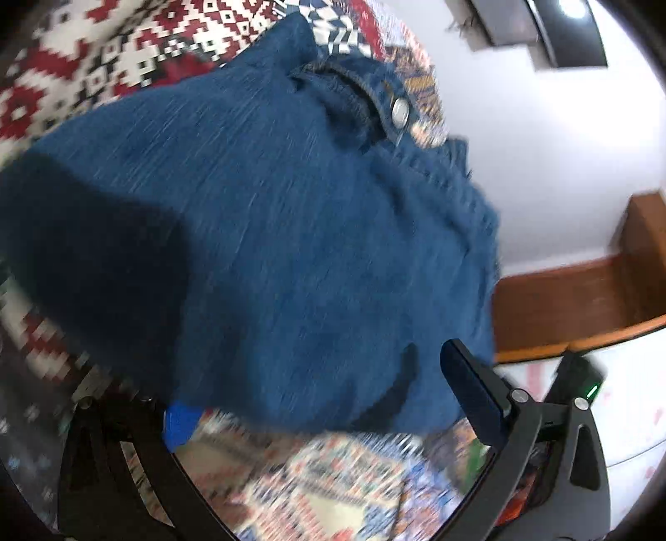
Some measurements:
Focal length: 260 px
### Distance of point (487, 123) from the lens?
Looking through the camera, point (487, 123) is about 106.9 cm away.

### What's the distance from my viewpoint to point (220, 432)?
The range from the camera to point (220, 432) is 8.0 cm.

### In terms of distance from the camera, by what margin does point (539, 214) exceed point (335, 50)?
The depth of point (539, 214) exceeds that of point (335, 50) by 124.1 cm.

### I'd like the distance from the camera to point (538, 382).
In this image, the depth of point (538, 382) is roughly 98.2 cm.

